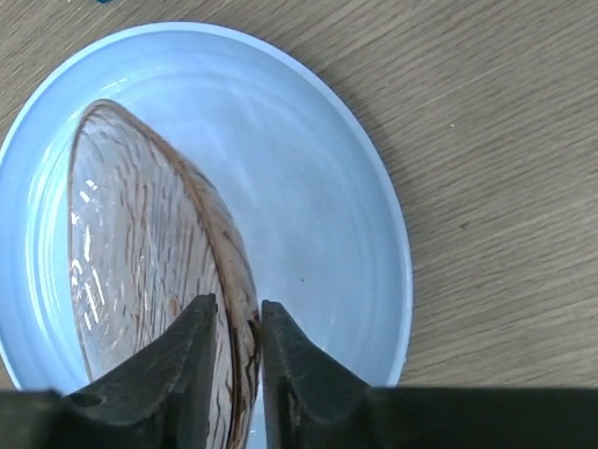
How far forward until the jaws are level with the plate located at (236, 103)?
Answer:
9.3 centimeters
